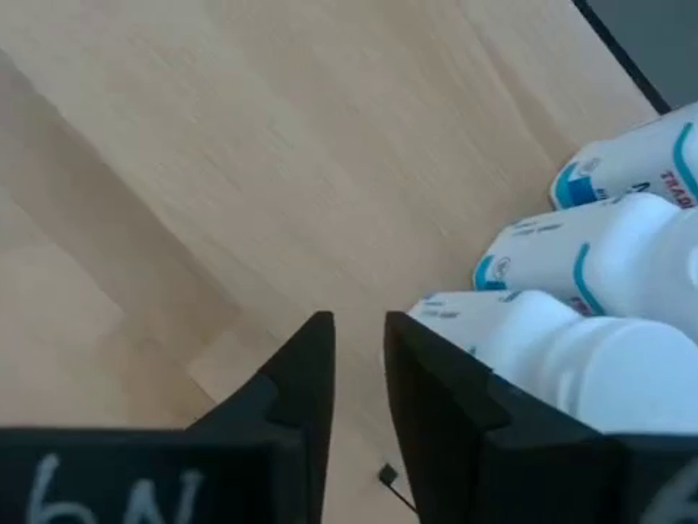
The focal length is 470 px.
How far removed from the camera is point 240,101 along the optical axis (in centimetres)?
16.1

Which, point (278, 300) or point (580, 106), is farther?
point (580, 106)

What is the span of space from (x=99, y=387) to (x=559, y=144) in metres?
0.270

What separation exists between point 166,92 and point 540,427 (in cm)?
14.6

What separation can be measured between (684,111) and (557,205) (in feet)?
0.167

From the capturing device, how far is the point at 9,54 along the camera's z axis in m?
0.138

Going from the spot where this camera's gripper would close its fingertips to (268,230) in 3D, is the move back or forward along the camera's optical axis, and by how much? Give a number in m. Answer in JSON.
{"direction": "forward", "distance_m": 0.050}

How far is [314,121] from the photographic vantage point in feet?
0.557

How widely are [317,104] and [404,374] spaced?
114 millimetres

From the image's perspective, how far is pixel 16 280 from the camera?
0.837 feet

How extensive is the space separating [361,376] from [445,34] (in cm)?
13.8

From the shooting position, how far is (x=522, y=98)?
20.3 centimetres

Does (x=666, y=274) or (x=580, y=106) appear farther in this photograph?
(x=580, y=106)

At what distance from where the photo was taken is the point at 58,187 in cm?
26.7

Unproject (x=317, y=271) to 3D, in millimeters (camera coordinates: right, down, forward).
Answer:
(-11, 3, 164)

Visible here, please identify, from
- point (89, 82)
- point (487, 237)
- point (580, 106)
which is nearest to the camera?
point (89, 82)

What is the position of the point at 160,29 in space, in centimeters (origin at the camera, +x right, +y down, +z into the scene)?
(-6.3, -7.8, 15.4)

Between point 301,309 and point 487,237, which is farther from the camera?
point 487,237

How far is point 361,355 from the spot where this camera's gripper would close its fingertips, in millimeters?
58

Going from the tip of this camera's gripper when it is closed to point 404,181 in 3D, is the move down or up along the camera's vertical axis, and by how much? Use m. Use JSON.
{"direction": "up", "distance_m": 0.049}

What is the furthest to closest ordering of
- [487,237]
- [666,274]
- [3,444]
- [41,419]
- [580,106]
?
1. [41,419]
2. [580,106]
3. [487,237]
4. [666,274]
5. [3,444]

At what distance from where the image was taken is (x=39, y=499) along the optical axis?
1.34 inches

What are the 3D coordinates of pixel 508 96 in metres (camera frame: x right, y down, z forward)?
(0.065, -0.068, 0.201)

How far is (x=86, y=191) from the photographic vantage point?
273mm

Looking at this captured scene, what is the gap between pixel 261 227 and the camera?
15.9 cm

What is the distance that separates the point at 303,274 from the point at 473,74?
0.355ft

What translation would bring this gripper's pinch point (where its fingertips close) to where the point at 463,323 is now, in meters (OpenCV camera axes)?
(0.032, -0.001, 0.033)
